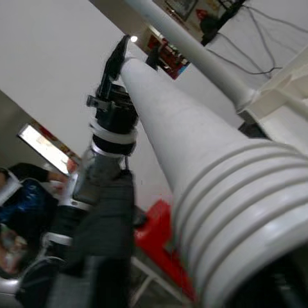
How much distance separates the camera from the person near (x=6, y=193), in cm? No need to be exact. 129
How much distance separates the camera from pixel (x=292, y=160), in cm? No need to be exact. 8
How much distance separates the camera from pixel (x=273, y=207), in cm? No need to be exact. 7
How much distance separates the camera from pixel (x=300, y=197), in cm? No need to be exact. 7
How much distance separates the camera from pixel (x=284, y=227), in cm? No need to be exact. 6
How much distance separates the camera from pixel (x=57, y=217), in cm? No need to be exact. 39
